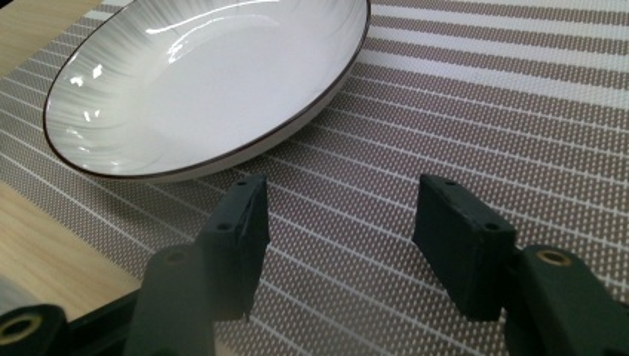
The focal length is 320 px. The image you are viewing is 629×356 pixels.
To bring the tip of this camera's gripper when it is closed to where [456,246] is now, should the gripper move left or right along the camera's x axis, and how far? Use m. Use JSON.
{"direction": "right", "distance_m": 0.025}

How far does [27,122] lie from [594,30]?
1.139 feet

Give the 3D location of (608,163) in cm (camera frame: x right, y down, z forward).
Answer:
(11.1, -0.5, 12.0)

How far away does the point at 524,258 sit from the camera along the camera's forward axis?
0.211 ft

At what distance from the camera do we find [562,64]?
0.15 metres

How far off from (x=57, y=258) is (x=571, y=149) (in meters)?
0.23

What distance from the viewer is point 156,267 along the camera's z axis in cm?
6.2

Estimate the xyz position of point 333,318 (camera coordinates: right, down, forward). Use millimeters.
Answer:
(7, 49, 112)

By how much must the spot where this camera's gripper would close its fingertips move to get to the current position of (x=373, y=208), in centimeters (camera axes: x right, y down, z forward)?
(1.6, 0.6, 2.0)

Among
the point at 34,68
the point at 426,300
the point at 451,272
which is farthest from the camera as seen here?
the point at 34,68

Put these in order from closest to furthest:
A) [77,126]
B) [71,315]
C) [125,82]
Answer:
1. [71,315]
2. [77,126]
3. [125,82]

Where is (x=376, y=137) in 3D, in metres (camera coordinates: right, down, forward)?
(0.029, -0.019, 0.151)

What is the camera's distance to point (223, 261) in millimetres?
69

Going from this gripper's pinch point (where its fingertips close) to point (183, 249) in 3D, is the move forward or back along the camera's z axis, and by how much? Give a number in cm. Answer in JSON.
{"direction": "back", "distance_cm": 4.6}

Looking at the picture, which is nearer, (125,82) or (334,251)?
(334,251)

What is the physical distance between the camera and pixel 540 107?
14.0cm

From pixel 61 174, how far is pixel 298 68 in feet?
0.49

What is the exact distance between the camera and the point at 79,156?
0.15 metres

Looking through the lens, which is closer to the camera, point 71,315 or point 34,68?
point 71,315

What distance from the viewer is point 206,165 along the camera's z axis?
4.73 inches

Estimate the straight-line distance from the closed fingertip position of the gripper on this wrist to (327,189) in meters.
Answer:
0.03

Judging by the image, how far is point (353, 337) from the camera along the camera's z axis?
4.24 inches

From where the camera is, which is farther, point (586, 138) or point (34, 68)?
point (34, 68)

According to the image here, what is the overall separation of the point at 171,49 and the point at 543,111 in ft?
0.74

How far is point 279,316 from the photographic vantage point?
0.12 meters

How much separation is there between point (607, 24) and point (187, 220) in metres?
0.22

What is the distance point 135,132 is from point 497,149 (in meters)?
0.18
